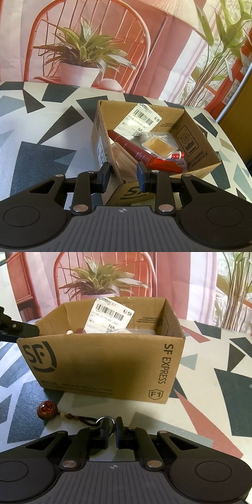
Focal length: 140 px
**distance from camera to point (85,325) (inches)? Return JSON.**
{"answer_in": 11.0}

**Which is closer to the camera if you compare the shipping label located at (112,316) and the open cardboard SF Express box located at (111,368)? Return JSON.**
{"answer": "open cardboard SF Express box"}

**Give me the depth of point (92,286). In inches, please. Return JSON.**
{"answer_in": 18.1}

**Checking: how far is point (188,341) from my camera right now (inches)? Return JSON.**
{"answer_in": 12.8}

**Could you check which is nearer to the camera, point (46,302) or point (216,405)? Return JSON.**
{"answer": "point (216,405)"}

